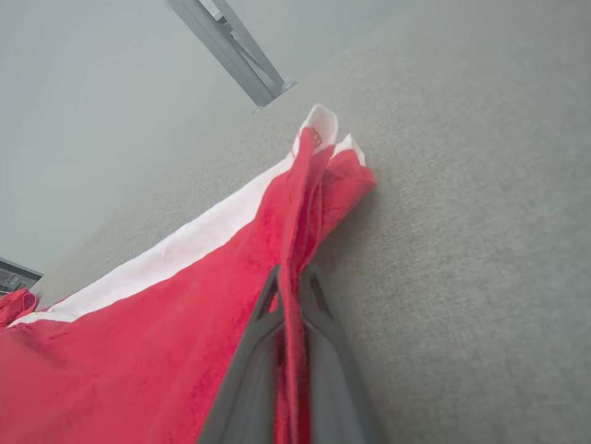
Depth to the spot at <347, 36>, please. approx. 53.6cm
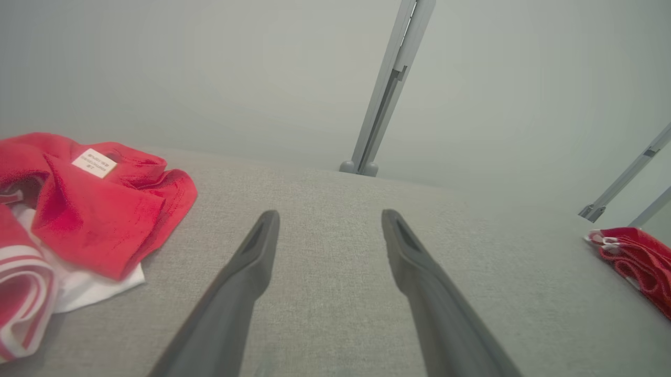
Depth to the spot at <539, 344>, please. approx. 22.0cm
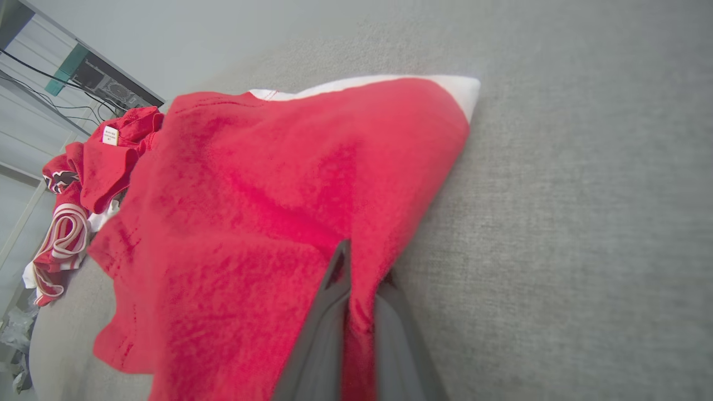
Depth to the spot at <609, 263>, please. approx. 7.3cm
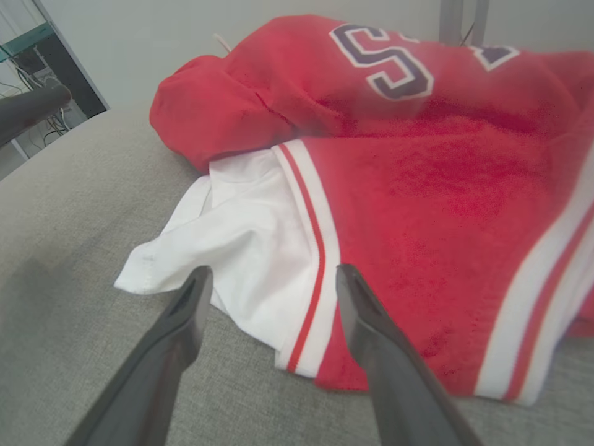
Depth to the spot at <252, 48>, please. approx. 18.4cm
